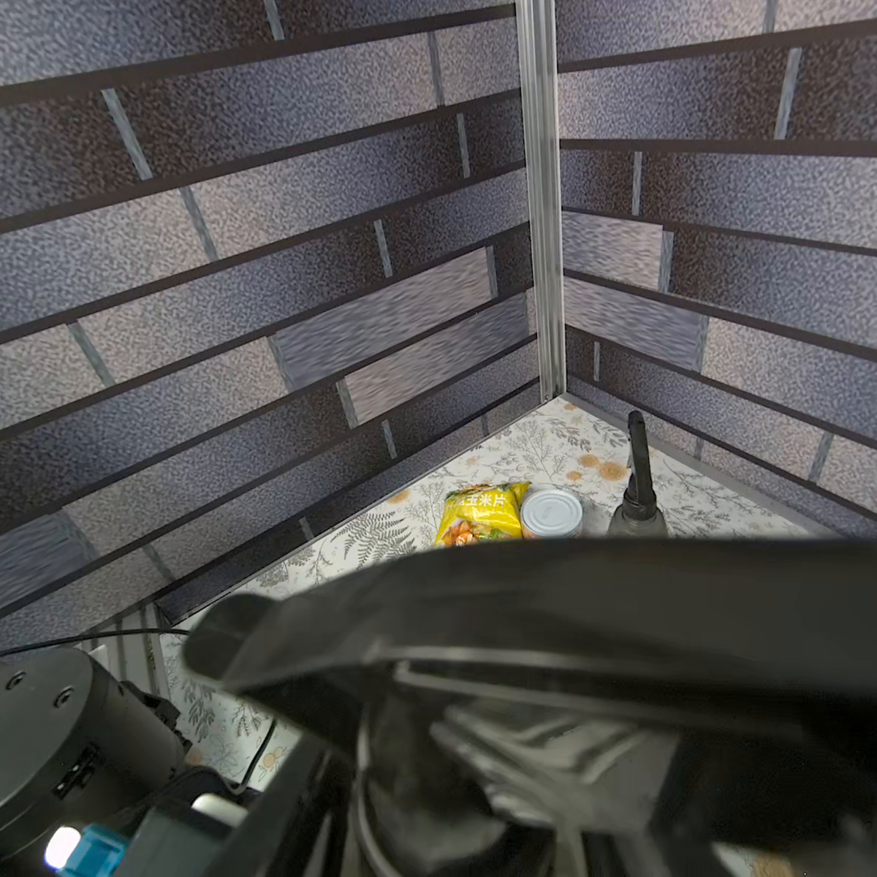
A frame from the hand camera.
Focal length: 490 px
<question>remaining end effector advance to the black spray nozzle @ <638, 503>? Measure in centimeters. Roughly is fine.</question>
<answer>~33 centimeters</answer>
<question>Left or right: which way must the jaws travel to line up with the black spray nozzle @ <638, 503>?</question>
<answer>right</answer>
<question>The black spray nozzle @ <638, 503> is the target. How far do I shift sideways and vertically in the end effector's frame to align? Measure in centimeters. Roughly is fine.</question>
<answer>17 centimeters right and 16 centimeters down</answer>
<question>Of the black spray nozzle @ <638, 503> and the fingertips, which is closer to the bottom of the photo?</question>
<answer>the fingertips</answer>
